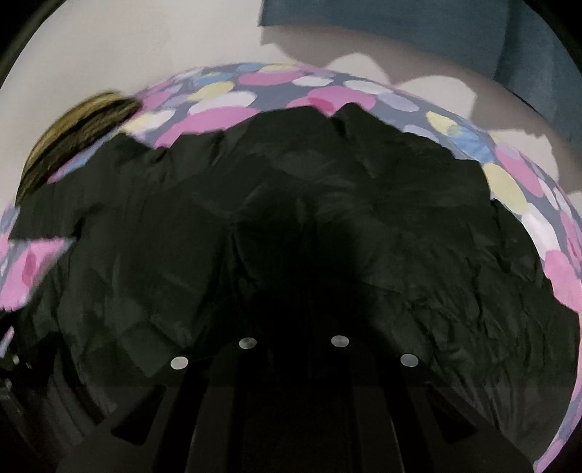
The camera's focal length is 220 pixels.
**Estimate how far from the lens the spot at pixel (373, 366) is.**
I'd estimate 0.068 m.

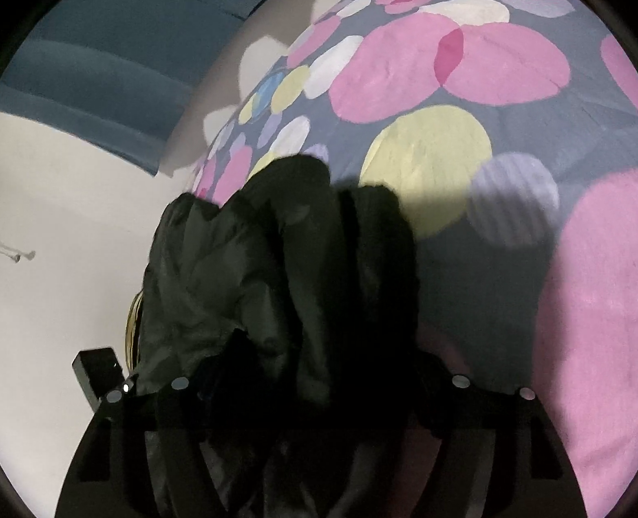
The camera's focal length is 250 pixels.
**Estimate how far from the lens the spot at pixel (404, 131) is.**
I'd estimate 0.135 m.

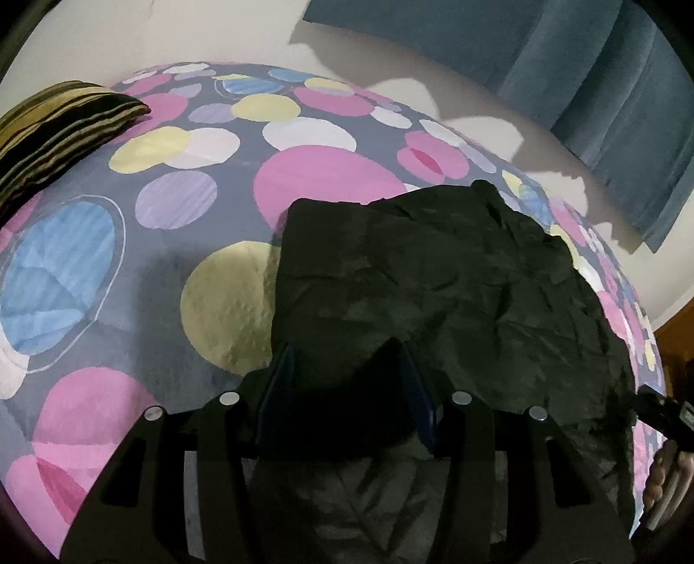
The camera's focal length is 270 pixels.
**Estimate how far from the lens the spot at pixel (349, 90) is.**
I'd estimate 0.461 m.

